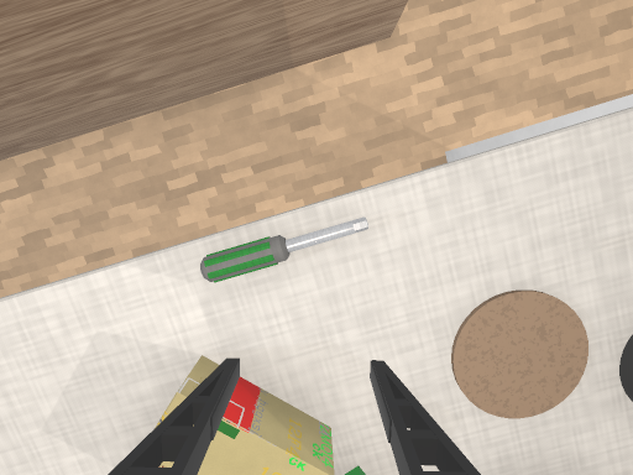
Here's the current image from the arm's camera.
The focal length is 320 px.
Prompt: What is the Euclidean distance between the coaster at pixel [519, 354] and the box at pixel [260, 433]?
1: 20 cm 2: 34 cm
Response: 1: 20 cm

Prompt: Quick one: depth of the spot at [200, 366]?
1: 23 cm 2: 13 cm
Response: 1: 23 cm

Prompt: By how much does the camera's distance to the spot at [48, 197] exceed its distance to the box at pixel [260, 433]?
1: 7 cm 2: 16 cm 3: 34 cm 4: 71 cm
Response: 4: 71 cm

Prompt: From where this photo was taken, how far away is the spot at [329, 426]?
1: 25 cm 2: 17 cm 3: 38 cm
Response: 1: 25 cm

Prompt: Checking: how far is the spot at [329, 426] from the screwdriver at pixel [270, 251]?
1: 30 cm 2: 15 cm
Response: 2: 15 cm

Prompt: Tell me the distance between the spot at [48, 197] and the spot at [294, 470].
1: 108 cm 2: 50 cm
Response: 1: 108 cm

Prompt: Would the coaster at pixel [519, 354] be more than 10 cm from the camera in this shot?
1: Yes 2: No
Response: 1: Yes

